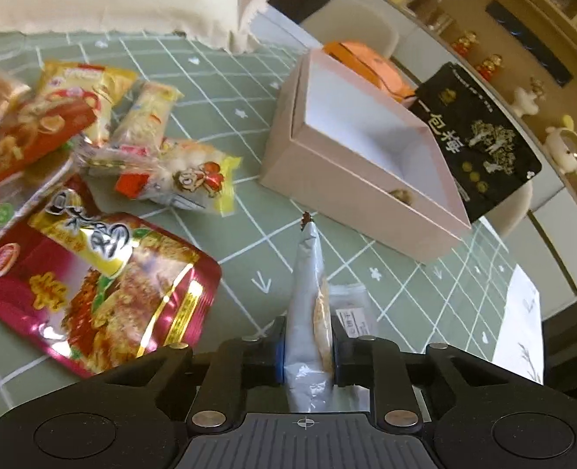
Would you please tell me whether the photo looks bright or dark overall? Fairly bright
I want to know how far point (x=364, y=369) is from the camera. In centimeters, please. Number only. 9.0
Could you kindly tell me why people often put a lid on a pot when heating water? A lid keeps the heat in, so the water boils sooner.
Point (x=503, y=322) is how far from the red bag at (x=93, y=289) (centimeters)? Number only. 45.0
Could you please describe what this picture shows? A black gripper holds a pale, shiny packet above a table with a grid-lined surface, with colourful snack-like packets on the left and an open pale pink box behind.
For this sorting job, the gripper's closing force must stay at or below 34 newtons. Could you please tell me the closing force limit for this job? 34 newtons
33 centimeters — is the red bag at (x=93, y=289) closer than that to the camera? Reply YES or NO. YES
